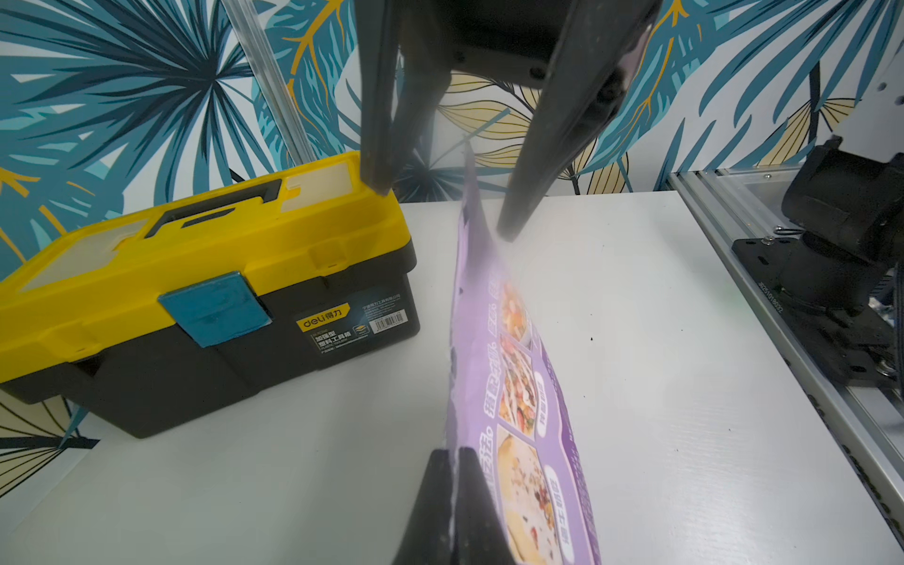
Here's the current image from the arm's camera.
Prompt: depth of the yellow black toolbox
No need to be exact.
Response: 26 cm

